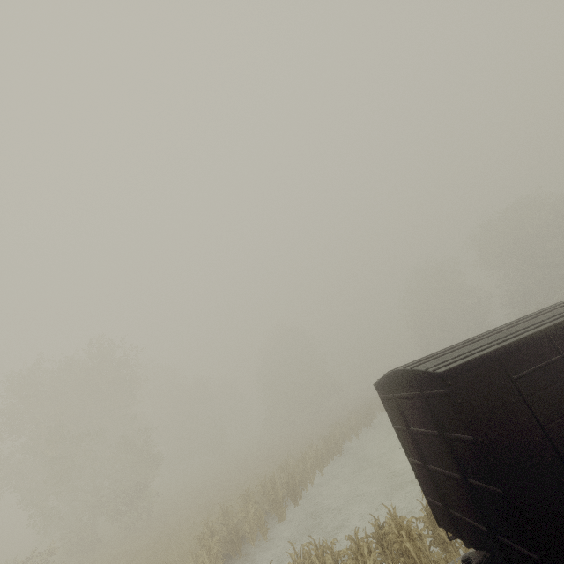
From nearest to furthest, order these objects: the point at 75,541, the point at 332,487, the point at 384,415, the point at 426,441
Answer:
the point at 426,441 → the point at 332,487 → the point at 75,541 → the point at 384,415

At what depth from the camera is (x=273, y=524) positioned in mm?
15938

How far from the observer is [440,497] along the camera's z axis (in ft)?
21.8

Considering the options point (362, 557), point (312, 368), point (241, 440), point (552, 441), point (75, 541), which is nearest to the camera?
point (552, 441)

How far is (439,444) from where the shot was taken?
6.22 meters

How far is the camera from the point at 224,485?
27016 millimetres

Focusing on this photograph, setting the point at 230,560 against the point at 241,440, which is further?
the point at 241,440

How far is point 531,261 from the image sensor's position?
113 feet

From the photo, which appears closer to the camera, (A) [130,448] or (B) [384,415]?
(A) [130,448]

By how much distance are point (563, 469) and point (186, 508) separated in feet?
94.6

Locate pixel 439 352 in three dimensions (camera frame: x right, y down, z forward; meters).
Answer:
(4.06, 1.81, 7.27)

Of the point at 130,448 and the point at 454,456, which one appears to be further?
the point at 130,448

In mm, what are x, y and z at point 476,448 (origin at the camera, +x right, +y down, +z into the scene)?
(3531, 3019, 5125)

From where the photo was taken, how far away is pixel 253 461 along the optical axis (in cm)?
3347

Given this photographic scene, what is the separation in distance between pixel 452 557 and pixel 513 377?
21.3 ft

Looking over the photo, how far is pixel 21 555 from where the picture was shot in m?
32.0

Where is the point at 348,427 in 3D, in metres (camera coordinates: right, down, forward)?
(6.45, 14.13, 27.33)
